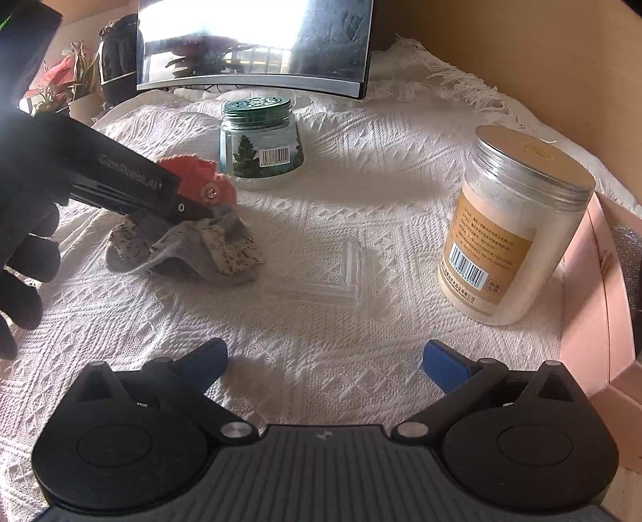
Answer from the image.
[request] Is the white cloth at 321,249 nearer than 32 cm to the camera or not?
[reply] yes
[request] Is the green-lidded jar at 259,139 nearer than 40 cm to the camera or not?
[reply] yes
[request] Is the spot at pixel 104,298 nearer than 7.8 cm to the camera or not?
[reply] no
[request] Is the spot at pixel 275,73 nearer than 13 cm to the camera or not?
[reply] no
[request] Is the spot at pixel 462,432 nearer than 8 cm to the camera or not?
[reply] yes
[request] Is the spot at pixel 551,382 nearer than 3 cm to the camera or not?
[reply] no
